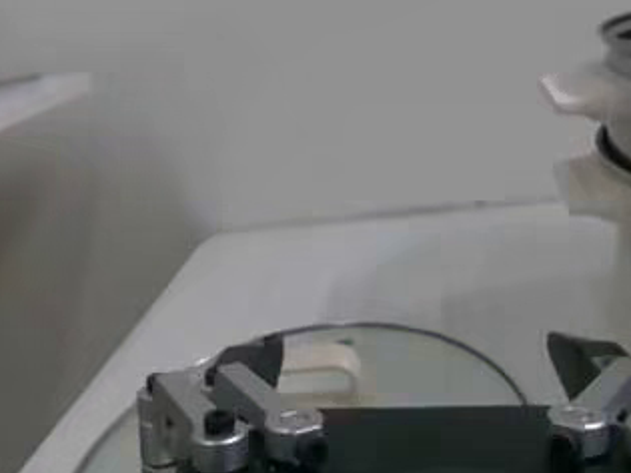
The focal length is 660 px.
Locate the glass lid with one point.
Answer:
(339,387)

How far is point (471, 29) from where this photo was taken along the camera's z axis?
0.655 metres

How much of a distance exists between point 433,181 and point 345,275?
0.173 m

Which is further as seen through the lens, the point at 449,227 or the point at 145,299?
the point at 145,299

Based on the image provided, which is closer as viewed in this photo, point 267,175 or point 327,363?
point 327,363

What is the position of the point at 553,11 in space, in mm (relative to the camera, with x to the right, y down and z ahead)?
(243, -229, 634)

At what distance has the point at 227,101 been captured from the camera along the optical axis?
2.385 ft

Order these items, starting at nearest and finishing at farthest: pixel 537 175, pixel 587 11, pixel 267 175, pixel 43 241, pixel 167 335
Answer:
pixel 167 335, pixel 587 11, pixel 537 175, pixel 267 175, pixel 43 241

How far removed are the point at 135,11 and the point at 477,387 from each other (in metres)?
0.525

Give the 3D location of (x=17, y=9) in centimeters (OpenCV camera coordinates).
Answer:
(-31.8, -24.5, 72.3)

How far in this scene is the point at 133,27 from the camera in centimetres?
71.1

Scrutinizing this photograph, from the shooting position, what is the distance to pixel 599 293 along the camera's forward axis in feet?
1.704

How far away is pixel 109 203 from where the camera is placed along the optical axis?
0.797m

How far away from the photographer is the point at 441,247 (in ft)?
2.131

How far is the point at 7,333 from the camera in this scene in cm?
88.9

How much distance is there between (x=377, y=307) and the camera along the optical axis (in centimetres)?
56.6

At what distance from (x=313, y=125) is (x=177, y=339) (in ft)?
0.919
